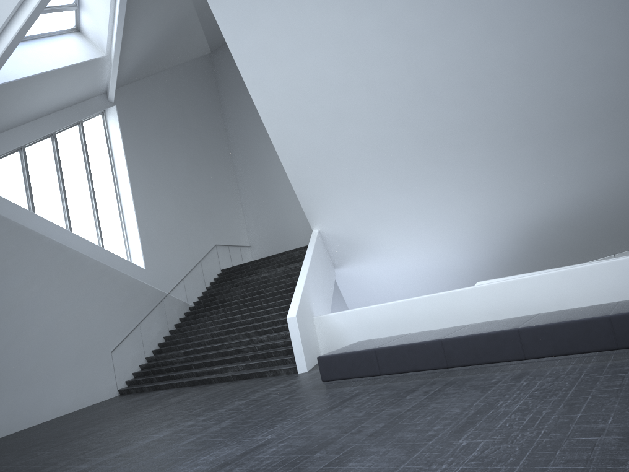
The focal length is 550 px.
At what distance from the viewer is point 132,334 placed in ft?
56.4

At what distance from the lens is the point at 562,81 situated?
1050cm

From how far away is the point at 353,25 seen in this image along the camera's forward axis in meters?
11.1

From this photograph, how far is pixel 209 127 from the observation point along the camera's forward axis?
2568 cm

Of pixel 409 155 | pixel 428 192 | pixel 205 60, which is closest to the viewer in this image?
pixel 409 155

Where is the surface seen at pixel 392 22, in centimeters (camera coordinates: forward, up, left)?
(1077, 419, -154)

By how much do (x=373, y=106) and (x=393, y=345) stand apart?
20.5 ft

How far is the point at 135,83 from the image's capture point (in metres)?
20.7

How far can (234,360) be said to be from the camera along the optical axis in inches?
564

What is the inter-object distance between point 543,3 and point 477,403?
700 centimetres

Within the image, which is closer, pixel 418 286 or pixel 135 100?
pixel 418 286

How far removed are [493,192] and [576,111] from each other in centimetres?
318

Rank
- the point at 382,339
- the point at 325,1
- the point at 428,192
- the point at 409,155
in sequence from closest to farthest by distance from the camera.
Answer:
1. the point at 382,339
2. the point at 325,1
3. the point at 409,155
4. the point at 428,192

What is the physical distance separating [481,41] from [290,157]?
6.51 meters

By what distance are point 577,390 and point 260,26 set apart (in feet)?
31.5

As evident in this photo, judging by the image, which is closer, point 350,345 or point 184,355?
point 350,345

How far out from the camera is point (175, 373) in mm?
15355

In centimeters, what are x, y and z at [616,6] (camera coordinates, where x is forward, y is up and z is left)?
(903, 377, -497)

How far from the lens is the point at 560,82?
414 inches

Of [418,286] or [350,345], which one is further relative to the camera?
[418,286]

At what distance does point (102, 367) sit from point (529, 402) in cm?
1298

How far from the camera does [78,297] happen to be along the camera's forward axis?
15.4m

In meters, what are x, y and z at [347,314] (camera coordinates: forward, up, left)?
(13.55, -1.93, -0.80)
